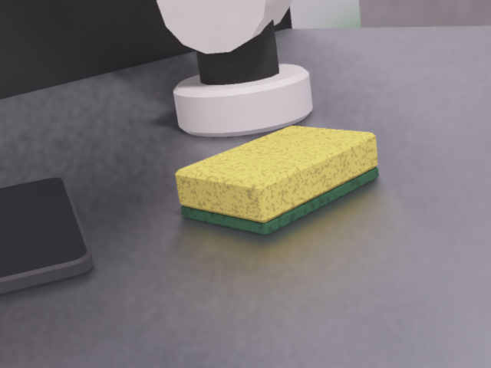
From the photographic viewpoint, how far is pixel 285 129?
0.455m

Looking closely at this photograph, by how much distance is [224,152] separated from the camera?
42.2cm

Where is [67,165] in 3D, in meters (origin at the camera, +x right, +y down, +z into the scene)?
(-0.127, -0.013, 0.547)

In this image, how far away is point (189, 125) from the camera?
0.579 metres

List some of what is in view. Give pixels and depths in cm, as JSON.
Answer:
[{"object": "sponge", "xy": [277, 178], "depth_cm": 36.8}]

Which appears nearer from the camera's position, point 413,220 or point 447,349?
point 447,349

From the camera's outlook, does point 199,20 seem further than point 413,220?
Yes

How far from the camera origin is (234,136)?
0.563m

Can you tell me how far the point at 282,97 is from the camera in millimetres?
560

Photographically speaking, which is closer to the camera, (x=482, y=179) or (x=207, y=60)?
(x=482, y=179)

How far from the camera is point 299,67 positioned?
60.7 centimetres

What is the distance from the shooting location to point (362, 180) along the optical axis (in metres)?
0.417

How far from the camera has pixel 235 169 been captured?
389 millimetres

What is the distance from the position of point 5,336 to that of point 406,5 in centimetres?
470.4

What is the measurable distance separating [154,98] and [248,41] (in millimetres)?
213

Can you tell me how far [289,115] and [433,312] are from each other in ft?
1.017

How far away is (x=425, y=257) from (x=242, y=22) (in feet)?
0.902

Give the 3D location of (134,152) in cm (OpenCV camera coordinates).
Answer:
(-8.0, -2.2, 55.5)
